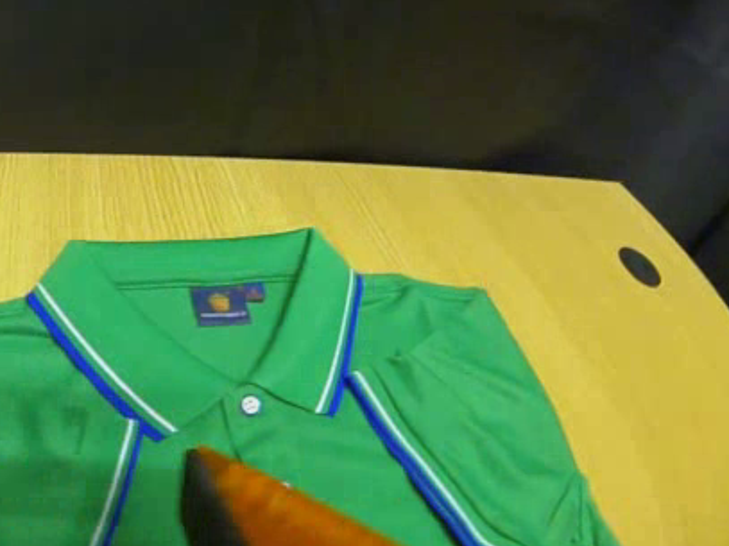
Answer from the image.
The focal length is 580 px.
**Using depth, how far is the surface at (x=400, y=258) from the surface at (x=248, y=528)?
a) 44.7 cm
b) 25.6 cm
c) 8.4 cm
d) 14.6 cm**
b

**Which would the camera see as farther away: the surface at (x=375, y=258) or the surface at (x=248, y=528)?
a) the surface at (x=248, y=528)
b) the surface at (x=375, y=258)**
b

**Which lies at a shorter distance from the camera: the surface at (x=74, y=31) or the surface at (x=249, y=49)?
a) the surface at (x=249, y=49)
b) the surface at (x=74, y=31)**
b

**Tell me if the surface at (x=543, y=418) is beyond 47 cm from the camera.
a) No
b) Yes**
a

